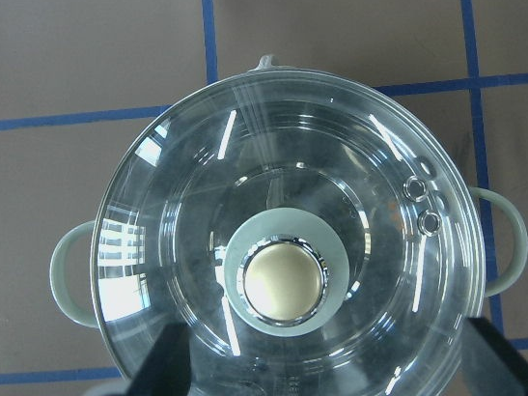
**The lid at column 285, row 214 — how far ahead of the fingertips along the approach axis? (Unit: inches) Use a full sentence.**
Projected onto the approach axis, the distance from the fingertips to the lid at column 285, row 214 comes to 3.2in.

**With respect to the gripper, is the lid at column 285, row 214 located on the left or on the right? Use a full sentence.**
Measured against the claw, the lid at column 285, row 214 lies left.

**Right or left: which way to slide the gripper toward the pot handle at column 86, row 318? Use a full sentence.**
The pot handle at column 86, row 318 lies to the gripper's left.

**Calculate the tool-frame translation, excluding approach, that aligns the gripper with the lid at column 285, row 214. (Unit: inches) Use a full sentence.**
To center the lid at column 285, row 214 on the tool axis, the gripper moves 0.6in to the left and 1.0in up.

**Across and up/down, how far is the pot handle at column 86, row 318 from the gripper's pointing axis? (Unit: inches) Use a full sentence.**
The alignment correction needed for the pot handle at column 86, row 318 in gripper coordinates is 5.7in to the left and 2.2in down.

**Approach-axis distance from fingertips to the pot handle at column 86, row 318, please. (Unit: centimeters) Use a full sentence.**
The approach depth from the fingertips to the pot handle at column 86, row 318 is about 13.0cm.

